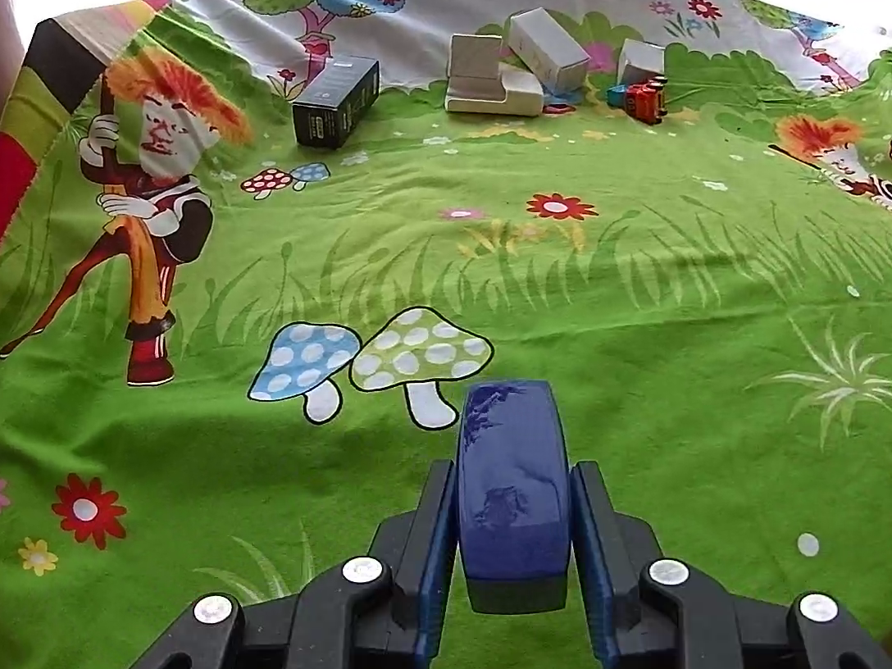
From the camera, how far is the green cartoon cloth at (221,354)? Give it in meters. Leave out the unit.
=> 0.203
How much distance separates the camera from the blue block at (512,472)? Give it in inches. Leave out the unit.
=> 3.9
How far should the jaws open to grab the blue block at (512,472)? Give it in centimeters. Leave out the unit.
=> 2.2
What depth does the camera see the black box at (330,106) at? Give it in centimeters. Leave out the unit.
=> 31.8
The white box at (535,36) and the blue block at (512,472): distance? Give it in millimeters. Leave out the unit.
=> 435
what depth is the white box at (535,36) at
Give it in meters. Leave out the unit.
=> 0.406
